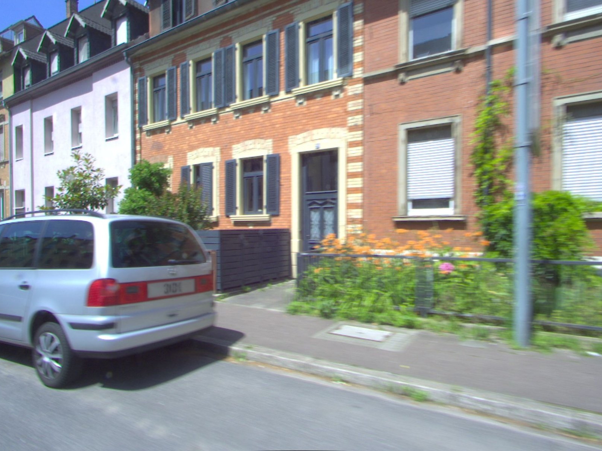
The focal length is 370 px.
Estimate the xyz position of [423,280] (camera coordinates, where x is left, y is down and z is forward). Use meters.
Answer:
(-1.93, 0.83, 5.82)

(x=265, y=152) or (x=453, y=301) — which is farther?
(x=265, y=152)

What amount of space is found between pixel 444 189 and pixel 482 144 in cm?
112

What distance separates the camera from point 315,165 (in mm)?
10679

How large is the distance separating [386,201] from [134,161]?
378 inches

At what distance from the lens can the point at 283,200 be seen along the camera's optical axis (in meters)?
10.2

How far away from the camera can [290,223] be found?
32.9 ft

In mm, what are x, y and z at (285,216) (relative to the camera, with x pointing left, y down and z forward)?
(428, -232, 10139)

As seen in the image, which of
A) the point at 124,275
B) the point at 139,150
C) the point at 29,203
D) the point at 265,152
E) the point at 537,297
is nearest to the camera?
the point at 124,275

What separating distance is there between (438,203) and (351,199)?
6.54ft

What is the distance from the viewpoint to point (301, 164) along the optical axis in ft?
32.7

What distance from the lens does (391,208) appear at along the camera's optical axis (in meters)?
8.51

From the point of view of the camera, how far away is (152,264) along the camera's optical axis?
3.75 meters

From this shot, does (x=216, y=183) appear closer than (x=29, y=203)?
Yes

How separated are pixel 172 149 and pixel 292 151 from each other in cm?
493

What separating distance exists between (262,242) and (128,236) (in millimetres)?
5086

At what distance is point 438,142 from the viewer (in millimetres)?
8119

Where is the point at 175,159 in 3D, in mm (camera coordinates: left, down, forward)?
(4270, -2145, 12572)

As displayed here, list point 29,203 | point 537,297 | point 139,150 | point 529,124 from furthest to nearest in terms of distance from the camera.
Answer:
point 29,203 > point 139,150 > point 537,297 > point 529,124

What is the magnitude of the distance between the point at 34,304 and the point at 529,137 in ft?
18.7

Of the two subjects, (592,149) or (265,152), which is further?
(265,152)

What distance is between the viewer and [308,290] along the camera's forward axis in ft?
21.5

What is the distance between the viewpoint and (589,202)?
6.62 m
